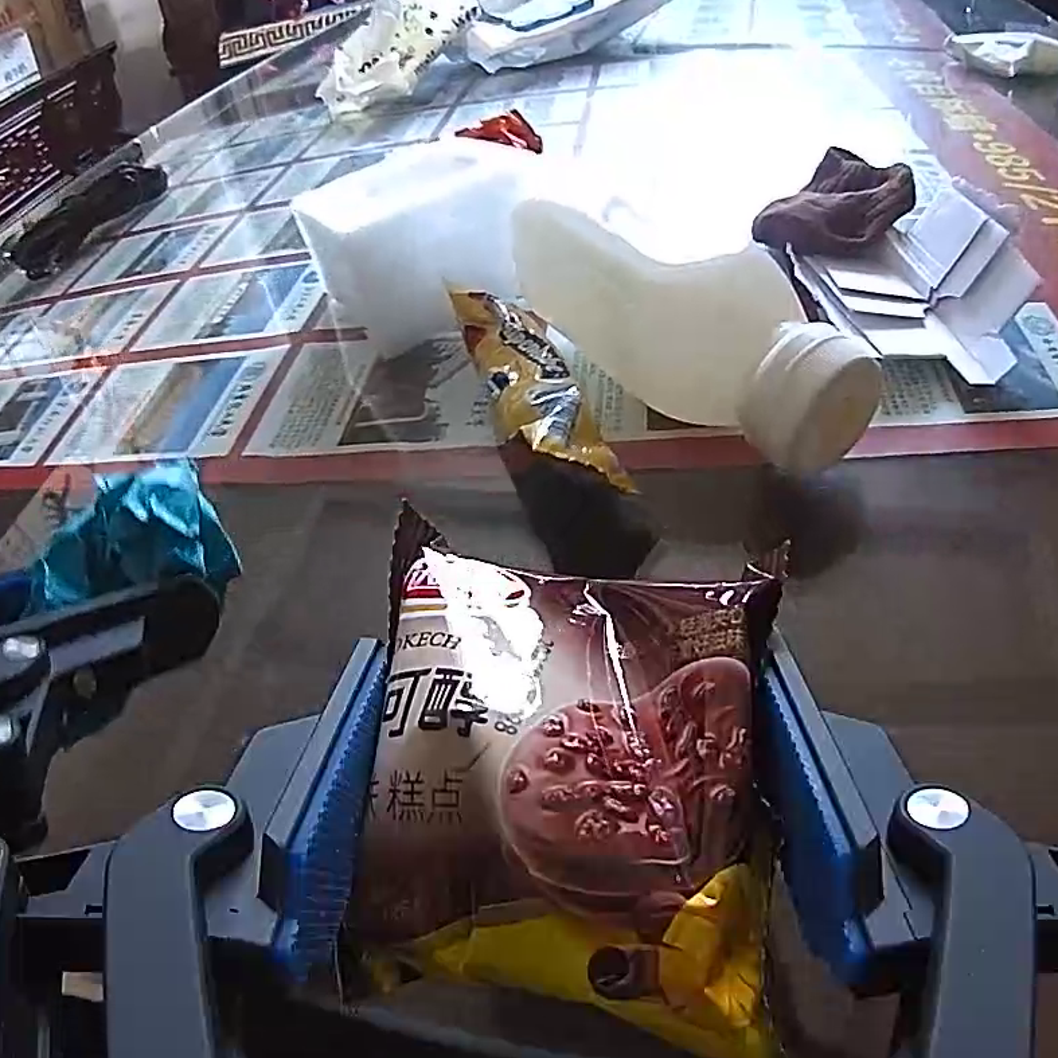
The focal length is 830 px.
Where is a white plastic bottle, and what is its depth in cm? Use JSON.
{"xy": [710, 340], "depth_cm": 22.8}
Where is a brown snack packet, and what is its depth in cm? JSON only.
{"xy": [567, 820], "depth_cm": 8.8}
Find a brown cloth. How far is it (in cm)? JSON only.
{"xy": [851, 200], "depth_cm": 31.0}
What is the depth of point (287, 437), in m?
0.29
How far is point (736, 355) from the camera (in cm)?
22.4
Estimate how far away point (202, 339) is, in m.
0.36
